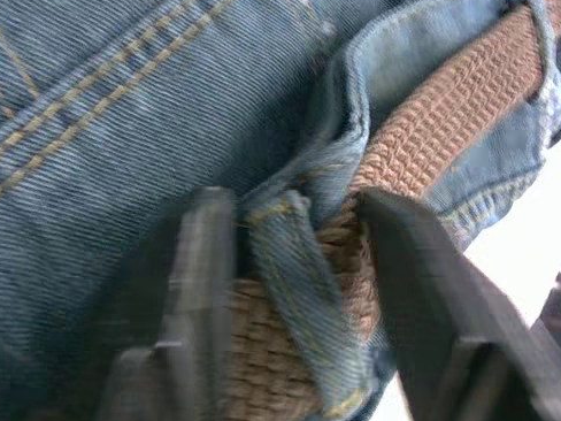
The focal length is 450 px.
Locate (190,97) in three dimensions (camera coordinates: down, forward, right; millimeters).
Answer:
(-25, 100, -20)

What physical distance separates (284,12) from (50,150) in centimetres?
6.8

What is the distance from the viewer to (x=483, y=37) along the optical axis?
0.140 m

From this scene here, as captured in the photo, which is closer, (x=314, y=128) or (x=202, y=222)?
(x=202, y=222)

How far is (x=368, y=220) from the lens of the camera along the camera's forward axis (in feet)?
0.304

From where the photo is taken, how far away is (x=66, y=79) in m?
0.083

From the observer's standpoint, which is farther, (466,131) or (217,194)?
(466,131)

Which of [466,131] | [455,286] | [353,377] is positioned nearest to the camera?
[455,286]

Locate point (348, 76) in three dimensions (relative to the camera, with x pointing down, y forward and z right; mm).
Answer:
(-31, 104, 16)

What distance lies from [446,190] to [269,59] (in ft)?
0.231

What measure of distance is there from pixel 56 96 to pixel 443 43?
4.30 inches

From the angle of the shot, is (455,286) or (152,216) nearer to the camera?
(455,286)

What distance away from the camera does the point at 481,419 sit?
6.3cm

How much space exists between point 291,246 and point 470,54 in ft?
0.292

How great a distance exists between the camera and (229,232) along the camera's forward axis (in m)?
0.079

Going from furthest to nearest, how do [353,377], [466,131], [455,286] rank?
[466,131] > [353,377] > [455,286]

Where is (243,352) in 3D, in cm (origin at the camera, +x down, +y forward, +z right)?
(2.6, 8.6, -0.7)

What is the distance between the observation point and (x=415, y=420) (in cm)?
7.5

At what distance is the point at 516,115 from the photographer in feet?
0.509

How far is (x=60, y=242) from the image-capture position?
84mm

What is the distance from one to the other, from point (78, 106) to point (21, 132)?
12mm

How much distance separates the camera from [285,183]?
0.092 m
